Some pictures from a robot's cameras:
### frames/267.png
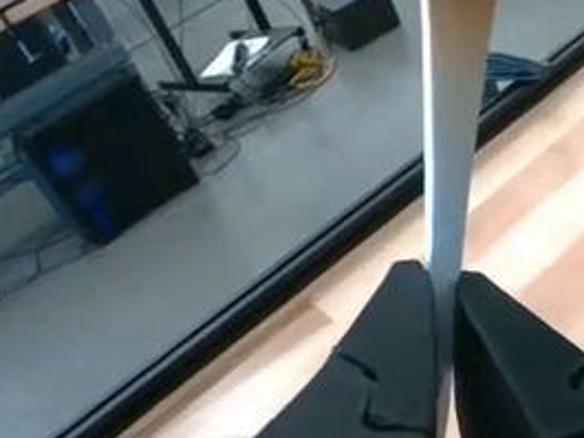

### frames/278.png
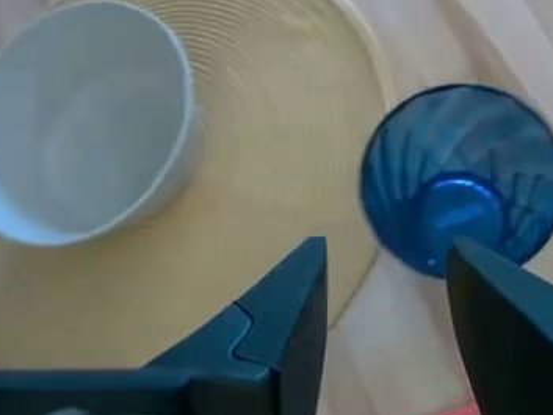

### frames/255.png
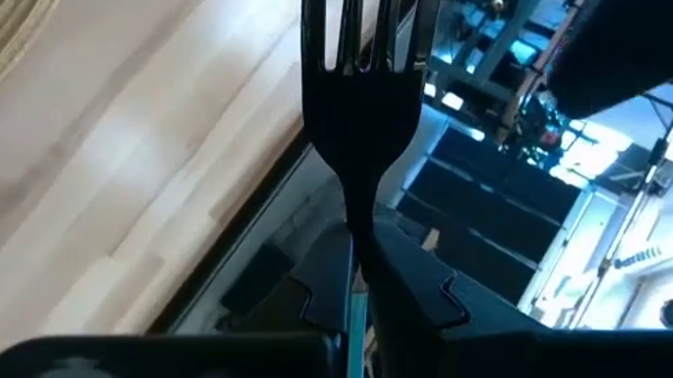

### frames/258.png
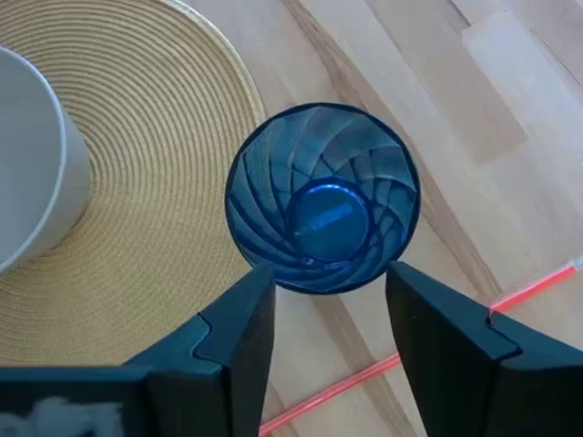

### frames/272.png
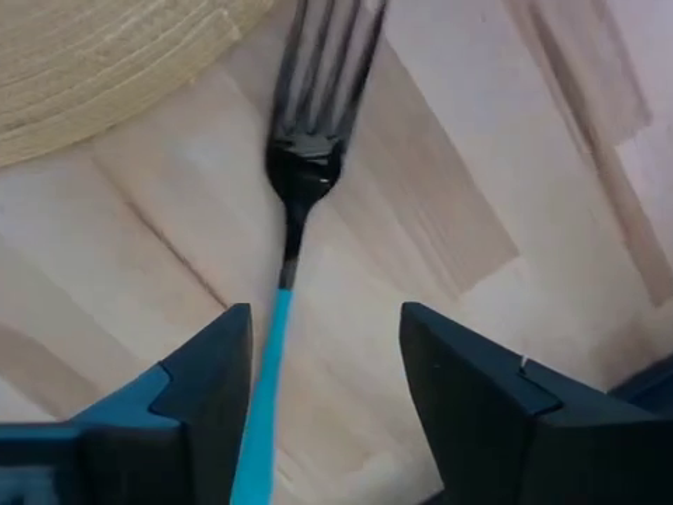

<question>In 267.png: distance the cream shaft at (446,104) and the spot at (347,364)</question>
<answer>About 4 centimetres</answer>
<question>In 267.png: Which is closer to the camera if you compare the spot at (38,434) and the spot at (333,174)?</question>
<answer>The spot at (38,434)</answer>
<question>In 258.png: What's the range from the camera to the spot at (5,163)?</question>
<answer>About 33 centimetres</answer>
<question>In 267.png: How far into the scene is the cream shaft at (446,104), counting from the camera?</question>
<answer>About 9 centimetres</answer>
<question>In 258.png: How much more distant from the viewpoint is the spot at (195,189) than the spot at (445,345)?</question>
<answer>About 23 centimetres</answer>
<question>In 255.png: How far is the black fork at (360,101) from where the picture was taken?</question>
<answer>About 10 centimetres</answer>
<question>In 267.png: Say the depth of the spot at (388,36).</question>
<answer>About 337 centimetres</answer>
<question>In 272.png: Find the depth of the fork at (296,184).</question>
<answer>About 15 centimetres</answer>
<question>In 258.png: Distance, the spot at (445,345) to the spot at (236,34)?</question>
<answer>About 31 centimetres</answer>
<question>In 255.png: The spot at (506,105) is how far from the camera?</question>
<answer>About 320 centimetres</answer>
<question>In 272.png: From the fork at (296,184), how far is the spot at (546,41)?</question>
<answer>About 9 centimetres</answer>
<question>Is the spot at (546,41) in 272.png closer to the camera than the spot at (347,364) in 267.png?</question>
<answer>No</answer>
